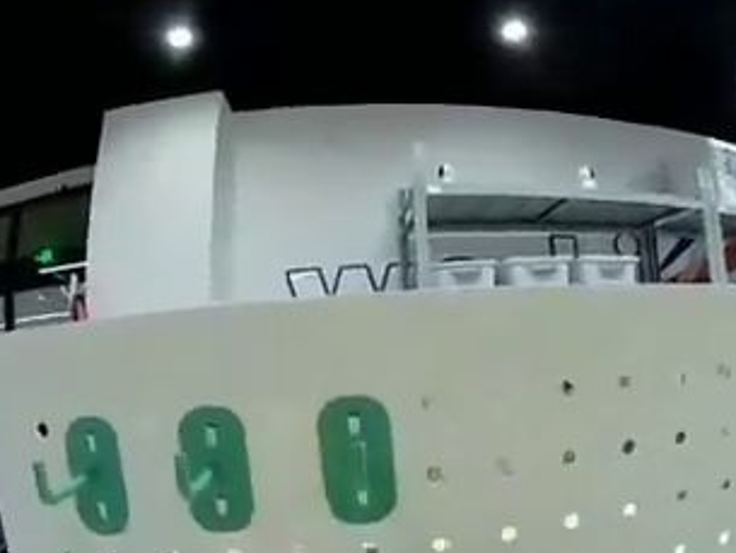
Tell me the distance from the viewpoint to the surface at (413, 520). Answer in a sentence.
Its depth is about 6.5 inches.
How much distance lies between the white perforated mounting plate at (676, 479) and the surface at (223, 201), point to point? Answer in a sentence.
I'd say 104.4 inches.
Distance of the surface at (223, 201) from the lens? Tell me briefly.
Roughly 102.9 inches from the viewpoint.
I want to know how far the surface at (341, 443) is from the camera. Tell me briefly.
Roughly 6.6 inches.
